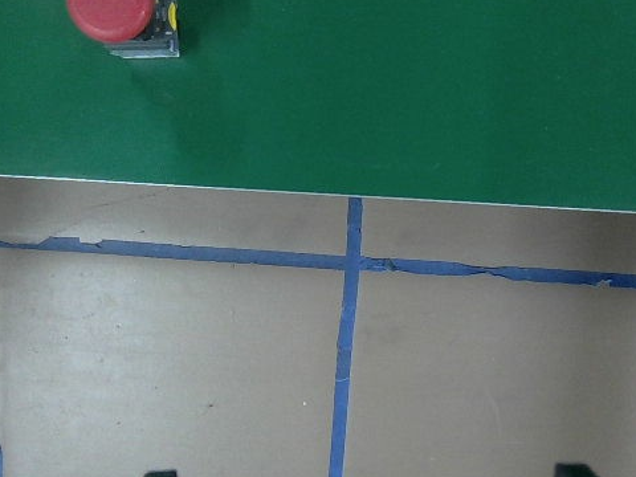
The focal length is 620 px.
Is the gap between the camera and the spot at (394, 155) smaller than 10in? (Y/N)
N.
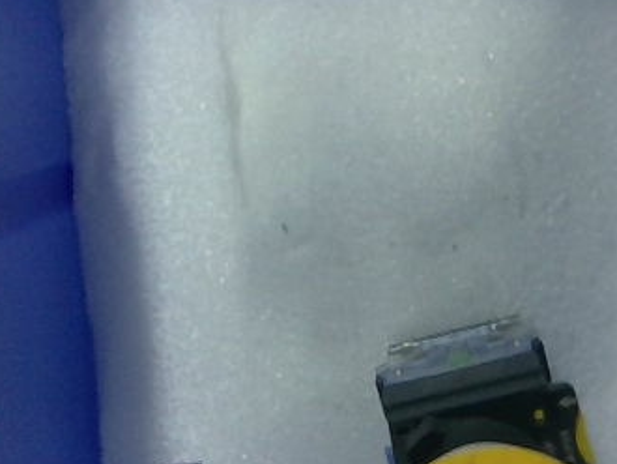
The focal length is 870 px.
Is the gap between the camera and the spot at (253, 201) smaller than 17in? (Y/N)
Y.
